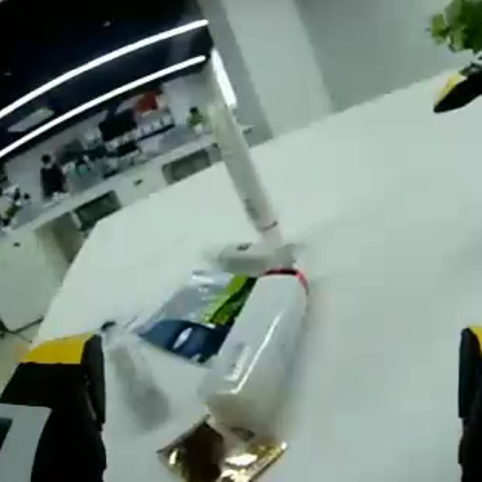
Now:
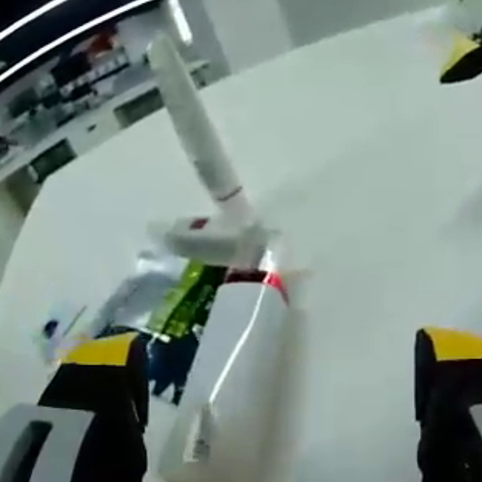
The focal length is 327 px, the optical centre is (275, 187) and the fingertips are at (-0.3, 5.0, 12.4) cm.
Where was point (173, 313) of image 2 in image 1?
[219, 309]
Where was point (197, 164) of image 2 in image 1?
[246, 201]
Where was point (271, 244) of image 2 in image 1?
[298, 256]
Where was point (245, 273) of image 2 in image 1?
[278, 269]
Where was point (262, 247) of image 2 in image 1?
[292, 260]
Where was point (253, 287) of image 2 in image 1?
[285, 279]
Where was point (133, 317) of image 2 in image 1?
[185, 314]
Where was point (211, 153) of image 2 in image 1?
[257, 193]
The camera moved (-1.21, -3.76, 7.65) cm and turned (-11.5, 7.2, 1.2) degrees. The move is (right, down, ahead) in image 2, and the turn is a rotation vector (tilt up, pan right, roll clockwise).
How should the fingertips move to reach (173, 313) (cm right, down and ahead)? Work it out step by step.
Same point in image 1: (219, 309)
Lens distortion: noticeable, but triangulation still works here
With the camera's turn undone = (219, 309) rotated by (11.5, -7.2, -1.2) degrees = (181, 242)
Disparity in y = 242 − 313 = -71 px
Pixels from centre = 242 − 187 = 55 px
Depth = (focal length × move down − pixels from centre × move ahead) ÷ disparity = (327 × (-3.76) − 55 × 7.65) ÷ (-71) = (-1229.52 − 420.75) ÷ (-71) = -1650.27 ÷ (-71) = 23.2 cm
Right of the camera ≈ -8.0 cm
Down from the camera ≈ 9.8 cm
From the fingertips = (right, down, depth) − fingertips = (-8.0, 9.8, 23.2) − (-0.3, 5.0, 12.4) = (-7.7, 4.8, 10.8) cm
Between the fingers? no
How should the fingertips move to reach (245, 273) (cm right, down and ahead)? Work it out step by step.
Same point in image 1: (278, 269)
Lens distortion: small
With the camera's turn undone = (278, 269) rotated by (11.5, -7.2, -1.2) degrees = (238, 202)
Disparity in y = 202 − 273 = -71 px
Pixels from centre = 202 − 187 = 15 px
Depth = (focal length × move down − pixels from centre × move ahead) ÷ disparity = (327 × (-3.76) − 15 × 7.65) ÷ (-71) = (-1229.52 − 114.75) ÷ (-71) = -1344.27 ÷ (-71) = 18.9 cm
Right of the camera = (x − centre x) × depth ÷ focal length = (245 − 275) × 18.9 ÷ 327 = -1.7 cm
Down from the camera = (y − centre y) × depth ÷ focal length = (273 − 187) × 18.9 ÷ 327 = 5.0 cm
From the fingertips = (right, down, depth) − fingertips = (-1.7, 5.0, 18.9) − (-0.3, 5.0, 12.4) = (-1.4, 0.0, 6.5) cm
Between the fingers? no
